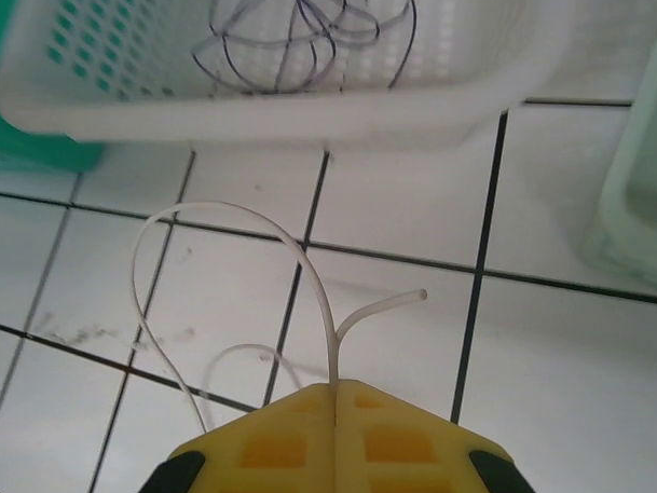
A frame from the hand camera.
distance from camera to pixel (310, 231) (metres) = 0.26
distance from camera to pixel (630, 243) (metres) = 0.13
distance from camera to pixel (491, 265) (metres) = 0.22
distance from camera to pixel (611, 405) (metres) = 0.19
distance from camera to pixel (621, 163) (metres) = 0.14
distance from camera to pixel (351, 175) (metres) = 0.26
